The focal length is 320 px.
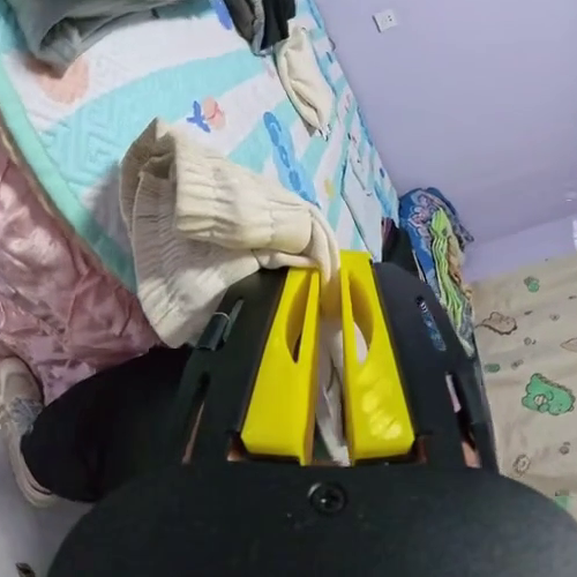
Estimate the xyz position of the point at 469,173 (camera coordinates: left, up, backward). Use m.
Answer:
(-1.353, 0.849, -2.083)

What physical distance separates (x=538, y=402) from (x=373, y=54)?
2.342 metres

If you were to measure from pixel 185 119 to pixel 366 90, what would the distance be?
189.2 centimetres

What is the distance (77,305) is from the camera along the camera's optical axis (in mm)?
371

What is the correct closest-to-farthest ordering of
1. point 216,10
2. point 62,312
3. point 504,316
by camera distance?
point 62,312, point 216,10, point 504,316

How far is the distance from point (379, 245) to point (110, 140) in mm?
1162

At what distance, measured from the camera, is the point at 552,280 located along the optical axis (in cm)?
179.0

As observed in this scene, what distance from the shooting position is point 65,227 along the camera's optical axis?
308mm

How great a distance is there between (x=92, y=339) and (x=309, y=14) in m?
1.817

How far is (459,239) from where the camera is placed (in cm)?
230.1

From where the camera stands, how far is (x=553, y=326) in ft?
5.238

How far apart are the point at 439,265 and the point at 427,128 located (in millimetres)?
990

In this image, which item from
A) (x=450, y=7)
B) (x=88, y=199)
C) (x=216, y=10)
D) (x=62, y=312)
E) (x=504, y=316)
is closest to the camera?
(x=88, y=199)

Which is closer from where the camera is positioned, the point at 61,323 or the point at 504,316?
the point at 61,323

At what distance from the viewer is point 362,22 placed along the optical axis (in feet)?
5.005

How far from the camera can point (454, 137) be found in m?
1.923

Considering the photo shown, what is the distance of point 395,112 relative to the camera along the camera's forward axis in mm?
1901

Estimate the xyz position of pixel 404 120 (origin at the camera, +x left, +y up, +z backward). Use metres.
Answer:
(-0.779, 1.148, -1.928)

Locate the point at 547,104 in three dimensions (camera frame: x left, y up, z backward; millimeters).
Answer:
(-1779, 1248, -1527)

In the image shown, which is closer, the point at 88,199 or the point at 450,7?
the point at 88,199

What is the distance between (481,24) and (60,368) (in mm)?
2505

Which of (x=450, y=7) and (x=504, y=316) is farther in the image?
(x=504, y=316)

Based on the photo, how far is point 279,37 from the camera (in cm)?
69.5
